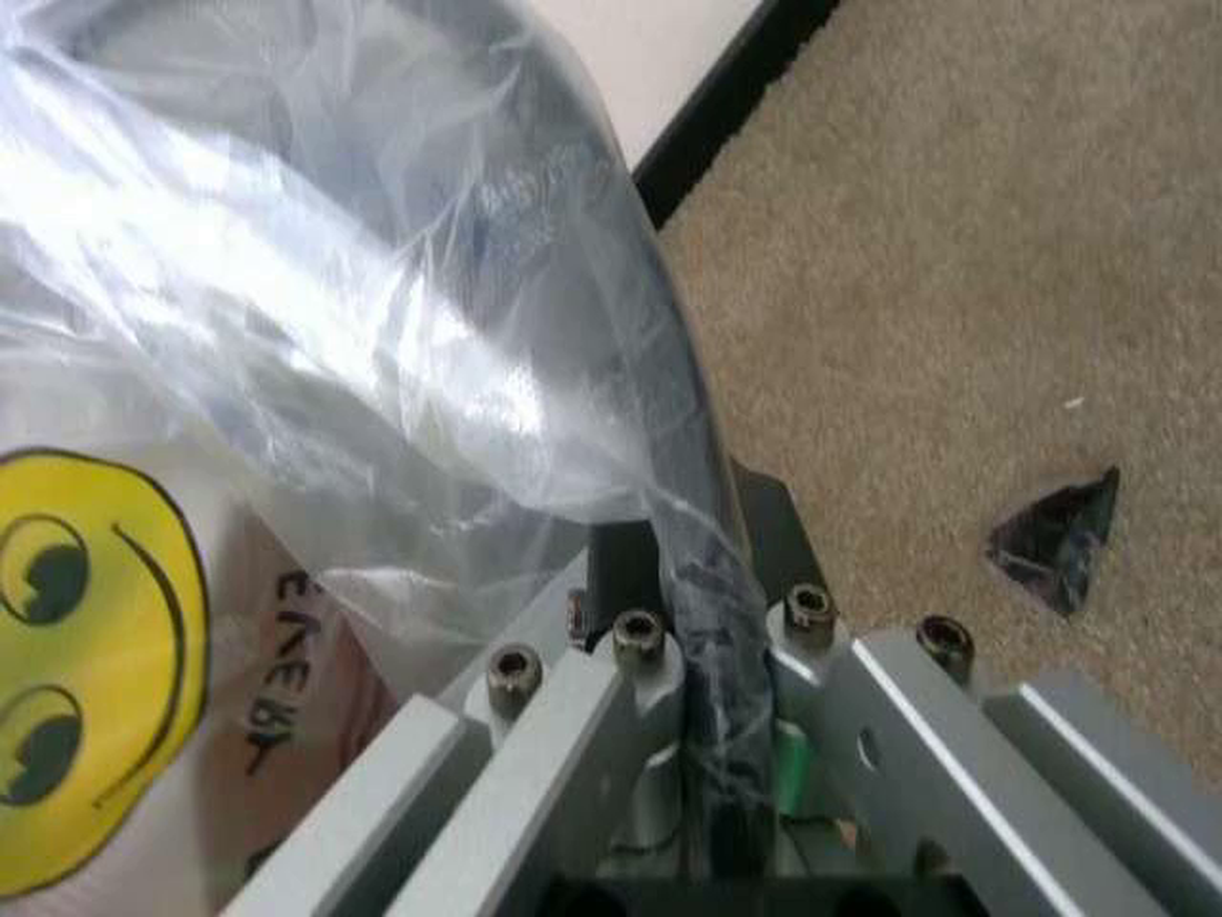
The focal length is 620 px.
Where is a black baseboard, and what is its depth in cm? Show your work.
Pixel: (760, 52)
Edges: (705, 80), (747, 113)
Span in the image = √((747 - 705)² + (113 - 80)²) = 53 px
Real span ≈ 4.2 cm
Depth = focal length · real span / span in the image = 620 · 4.2 / 53 = 49.1 cm
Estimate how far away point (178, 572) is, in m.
0.159
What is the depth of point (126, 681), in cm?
15.5
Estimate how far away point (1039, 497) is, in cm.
32.1
